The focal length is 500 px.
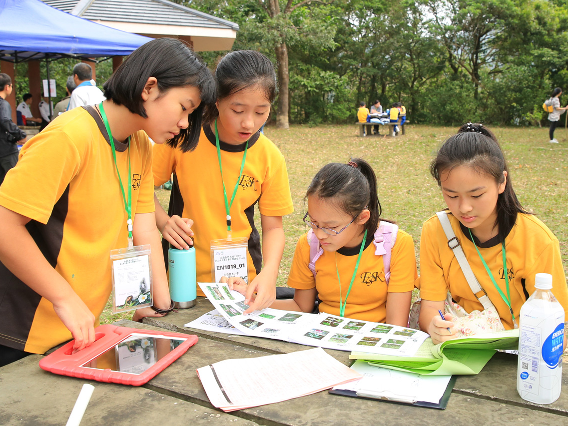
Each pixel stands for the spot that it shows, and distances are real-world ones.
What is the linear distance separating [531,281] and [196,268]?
1.34 meters

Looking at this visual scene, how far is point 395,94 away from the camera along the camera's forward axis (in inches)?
971

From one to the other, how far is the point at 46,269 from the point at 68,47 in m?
6.02

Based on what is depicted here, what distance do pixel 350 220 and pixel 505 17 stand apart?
22805 millimetres

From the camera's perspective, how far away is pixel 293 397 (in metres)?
1.30

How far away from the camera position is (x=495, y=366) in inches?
58.8

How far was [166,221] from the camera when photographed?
2.05 meters

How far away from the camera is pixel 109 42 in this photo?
22.9 feet

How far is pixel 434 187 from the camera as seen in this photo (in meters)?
8.29

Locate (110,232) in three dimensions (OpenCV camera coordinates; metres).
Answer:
(-0.57, 0.07, 1.64)

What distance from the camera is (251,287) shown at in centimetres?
193

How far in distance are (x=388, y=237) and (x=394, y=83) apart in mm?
23850

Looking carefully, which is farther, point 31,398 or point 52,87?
point 52,87

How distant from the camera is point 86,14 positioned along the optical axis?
10.8m

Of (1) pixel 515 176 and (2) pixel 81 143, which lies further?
(1) pixel 515 176

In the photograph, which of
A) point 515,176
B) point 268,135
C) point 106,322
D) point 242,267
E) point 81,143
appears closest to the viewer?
point 81,143

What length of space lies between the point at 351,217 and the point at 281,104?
58.5ft

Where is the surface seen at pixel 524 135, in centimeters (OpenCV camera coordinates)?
(785, -254, 1667)

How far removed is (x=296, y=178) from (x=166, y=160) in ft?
23.2

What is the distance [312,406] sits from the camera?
4.16 feet

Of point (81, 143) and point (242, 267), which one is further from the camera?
point (242, 267)

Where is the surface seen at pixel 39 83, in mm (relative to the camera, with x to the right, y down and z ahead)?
(-6686, -3555, 13596)

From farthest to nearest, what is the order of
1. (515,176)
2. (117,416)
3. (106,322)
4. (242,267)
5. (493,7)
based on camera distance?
(493,7) → (515,176) → (106,322) → (242,267) → (117,416)
